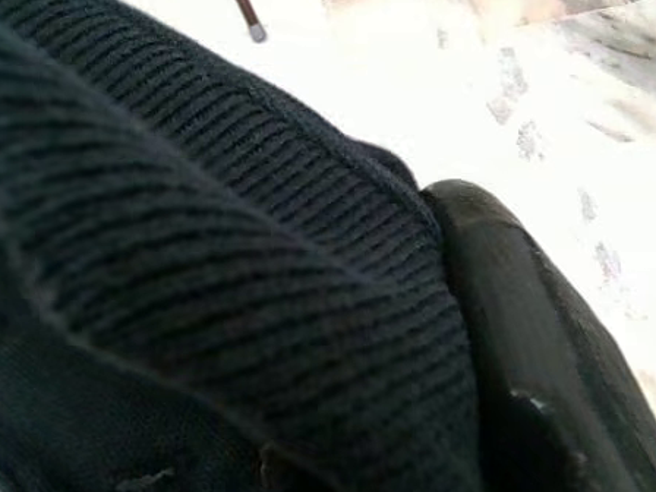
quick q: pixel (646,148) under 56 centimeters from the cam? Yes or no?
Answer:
no
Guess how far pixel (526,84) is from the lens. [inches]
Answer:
approx. 39 inches
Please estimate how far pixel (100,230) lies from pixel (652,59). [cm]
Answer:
approx. 119 centimeters
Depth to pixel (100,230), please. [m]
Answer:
approx. 0.06 meters
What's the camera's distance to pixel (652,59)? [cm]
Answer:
approx. 104 centimeters
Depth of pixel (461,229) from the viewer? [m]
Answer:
approx. 0.07 meters
